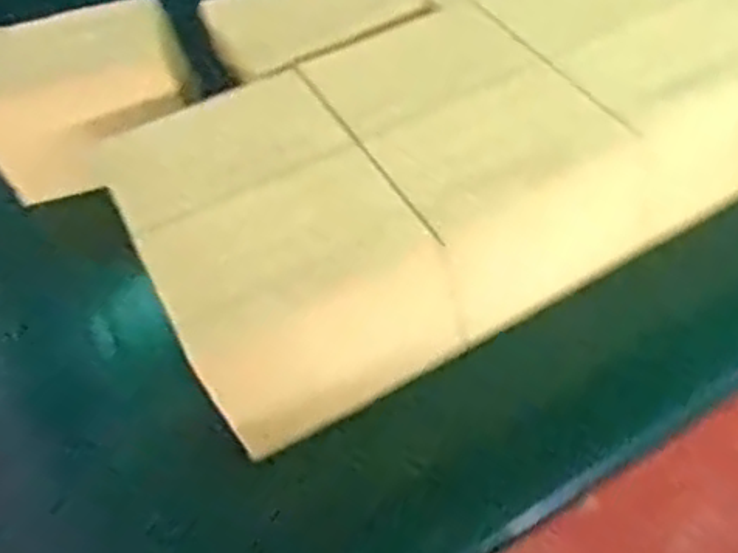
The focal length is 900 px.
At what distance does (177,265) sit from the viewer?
600mm

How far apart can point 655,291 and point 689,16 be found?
0.215 m

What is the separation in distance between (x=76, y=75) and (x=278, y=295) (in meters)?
0.315

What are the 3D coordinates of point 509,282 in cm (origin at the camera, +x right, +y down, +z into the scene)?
(9.6, 0.4, 61.4)

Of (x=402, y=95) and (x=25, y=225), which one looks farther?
(x=25, y=225)

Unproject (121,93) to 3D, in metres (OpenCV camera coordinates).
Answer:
(-0.203, -0.153, 0.763)

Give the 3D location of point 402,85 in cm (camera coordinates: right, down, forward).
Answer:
(2.5, -14.5, 67.4)

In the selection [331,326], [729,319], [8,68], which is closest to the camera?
[331,326]

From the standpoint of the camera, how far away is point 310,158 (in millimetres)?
634

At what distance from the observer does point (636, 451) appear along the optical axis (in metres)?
0.576

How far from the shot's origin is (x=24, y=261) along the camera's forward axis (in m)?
0.745

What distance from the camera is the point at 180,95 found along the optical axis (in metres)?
0.782

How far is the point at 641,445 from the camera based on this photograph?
578mm

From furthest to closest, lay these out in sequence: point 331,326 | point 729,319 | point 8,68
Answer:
point 8,68
point 729,319
point 331,326

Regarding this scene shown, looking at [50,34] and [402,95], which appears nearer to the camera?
[402,95]

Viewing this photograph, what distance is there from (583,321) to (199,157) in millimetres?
297

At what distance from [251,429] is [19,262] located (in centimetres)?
27.6

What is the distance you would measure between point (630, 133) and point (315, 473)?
1.010 ft

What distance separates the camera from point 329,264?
568 millimetres

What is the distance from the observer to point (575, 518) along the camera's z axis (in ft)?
1.822

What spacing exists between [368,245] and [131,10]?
0.343 meters

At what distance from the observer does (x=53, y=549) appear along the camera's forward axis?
58.2 cm
